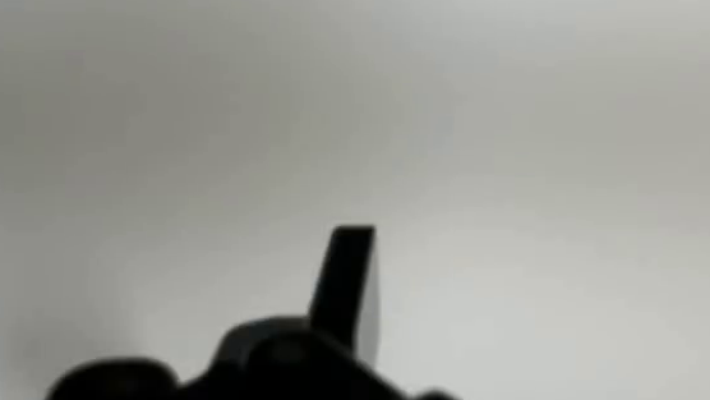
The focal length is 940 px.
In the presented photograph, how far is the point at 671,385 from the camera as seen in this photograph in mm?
647

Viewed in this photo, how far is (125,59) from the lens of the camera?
532 millimetres

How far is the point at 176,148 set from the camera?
55.7cm

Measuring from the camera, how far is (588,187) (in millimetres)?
572

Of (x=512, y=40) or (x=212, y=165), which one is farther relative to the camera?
(x=212, y=165)

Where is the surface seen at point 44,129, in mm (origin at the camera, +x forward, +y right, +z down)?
(552, -174, -41)

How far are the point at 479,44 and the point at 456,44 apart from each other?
0.043 ft

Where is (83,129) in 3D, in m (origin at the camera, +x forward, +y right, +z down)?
(0.552, -0.152, -0.041)

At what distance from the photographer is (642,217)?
583 mm

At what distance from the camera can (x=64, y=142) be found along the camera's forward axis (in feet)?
1.821

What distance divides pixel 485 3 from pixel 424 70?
0.173 ft

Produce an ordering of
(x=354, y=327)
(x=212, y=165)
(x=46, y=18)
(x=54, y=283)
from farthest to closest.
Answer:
(x=54, y=283) > (x=212, y=165) > (x=46, y=18) > (x=354, y=327)

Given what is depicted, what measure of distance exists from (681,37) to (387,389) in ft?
1.543

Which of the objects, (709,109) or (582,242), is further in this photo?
(582,242)

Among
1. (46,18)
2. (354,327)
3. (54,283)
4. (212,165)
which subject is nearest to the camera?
(354,327)

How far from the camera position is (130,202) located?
1.883 feet

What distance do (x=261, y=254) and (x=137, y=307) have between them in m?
0.086

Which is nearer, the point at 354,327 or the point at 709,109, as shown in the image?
the point at 354,327

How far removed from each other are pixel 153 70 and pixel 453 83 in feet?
0.554

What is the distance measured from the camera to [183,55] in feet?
1.742

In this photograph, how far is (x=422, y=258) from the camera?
59.5cm

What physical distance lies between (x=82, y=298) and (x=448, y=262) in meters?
0.227

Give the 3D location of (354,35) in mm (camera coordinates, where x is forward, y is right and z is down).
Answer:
(526, 0, -93)
